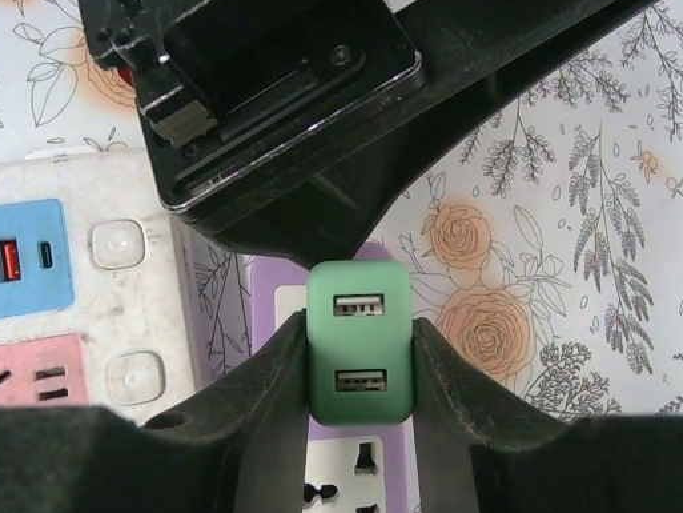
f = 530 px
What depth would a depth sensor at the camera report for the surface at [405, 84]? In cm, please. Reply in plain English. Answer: 8.6 centimetres from the camera.
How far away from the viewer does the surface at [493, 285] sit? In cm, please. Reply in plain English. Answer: Somewhere near 21.2 centimetres.
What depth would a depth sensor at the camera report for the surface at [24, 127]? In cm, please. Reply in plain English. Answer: 19.7 centimetres from the camera.
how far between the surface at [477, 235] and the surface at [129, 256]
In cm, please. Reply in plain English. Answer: About 13.1 centimetres.
